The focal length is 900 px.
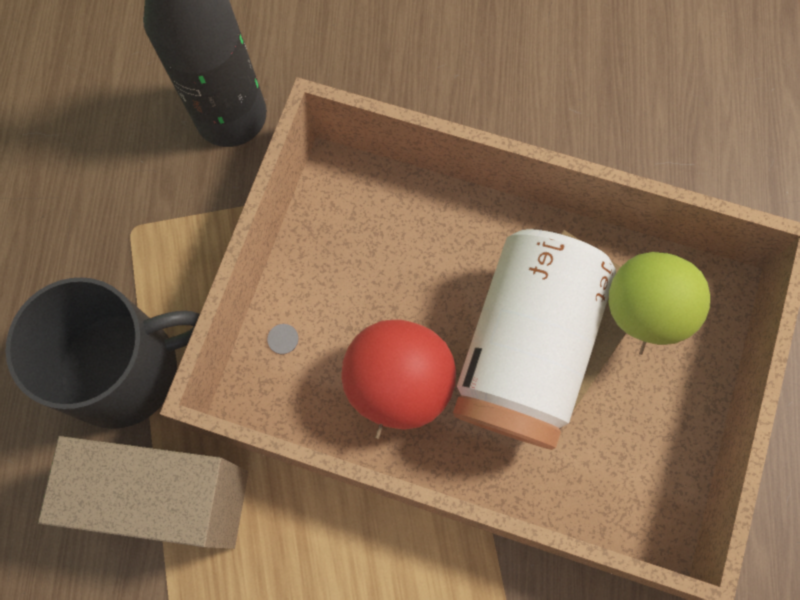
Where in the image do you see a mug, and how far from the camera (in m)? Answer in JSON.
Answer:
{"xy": [93, 351], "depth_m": 0.678}

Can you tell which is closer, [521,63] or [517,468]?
[517,468]

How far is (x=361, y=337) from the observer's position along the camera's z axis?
61.2cm

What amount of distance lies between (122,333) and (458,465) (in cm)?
27.1

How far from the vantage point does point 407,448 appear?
0.653 m

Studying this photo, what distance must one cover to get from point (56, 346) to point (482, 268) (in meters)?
0.321

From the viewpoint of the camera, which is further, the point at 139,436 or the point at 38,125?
the point at 38,125

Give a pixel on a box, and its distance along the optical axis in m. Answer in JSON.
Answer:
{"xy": [144, 493], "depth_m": 0.560}

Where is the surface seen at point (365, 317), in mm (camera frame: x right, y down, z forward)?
(-26, 13, 681)

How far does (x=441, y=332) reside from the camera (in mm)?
676

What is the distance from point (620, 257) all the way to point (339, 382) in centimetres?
23.4

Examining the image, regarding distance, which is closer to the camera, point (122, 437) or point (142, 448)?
point (142, 448)

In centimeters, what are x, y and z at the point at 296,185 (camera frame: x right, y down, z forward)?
(-8.2, -9.0, 71.1)

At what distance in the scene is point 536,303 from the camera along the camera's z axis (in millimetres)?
582

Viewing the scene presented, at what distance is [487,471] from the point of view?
2.122 ft

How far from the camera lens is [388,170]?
714mm

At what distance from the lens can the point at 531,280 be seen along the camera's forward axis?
23.12 inches

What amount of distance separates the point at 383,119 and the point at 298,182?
9.8 centimetres

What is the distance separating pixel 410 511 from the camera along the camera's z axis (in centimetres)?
64.3
